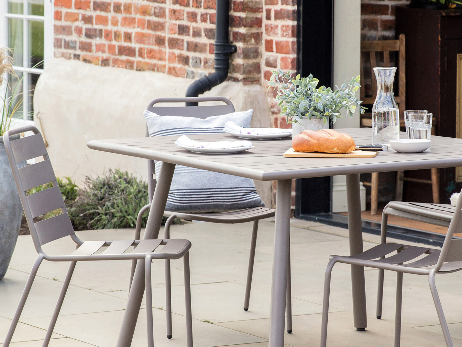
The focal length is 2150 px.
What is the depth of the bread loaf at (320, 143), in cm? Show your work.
Endpoints: (292, 141), (354, 141)
Physical size ≈ 20.2 cm
Size in the image = 354 − 292 = 62 px
Distance = focal length × physical size / size in the image = 2150 × 20.2 / 62 = 700.5 cm
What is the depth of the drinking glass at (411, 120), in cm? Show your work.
Endpoints: (416, 109), (416, 138)
Physical size ≈ 9.8 cm
Size in the image = 138 − 109 = 29 px
Distance = focal length × physical size / size in the image = 2150 × 9.8 / 29 = 726.6 cm
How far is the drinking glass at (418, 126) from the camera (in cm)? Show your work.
Endpoints: (418, 110), (418, 138)
Physical size ≈ 9.6 cm
Size in the image = 138 − 110 = 28 px
Distance = focal length × physical size / size in the image = 2150 × 9.6 / 28 = 737.1 cm
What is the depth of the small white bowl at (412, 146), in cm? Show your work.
Endpoints: (389, 145), (430, 145)
Physical size ≈ 13.4 cm
Size in the image = 430 − 389 = 41 px
Distance = focal length × physical size / size in the image = 2150 × 13.4 / 41 = 702.7 cm
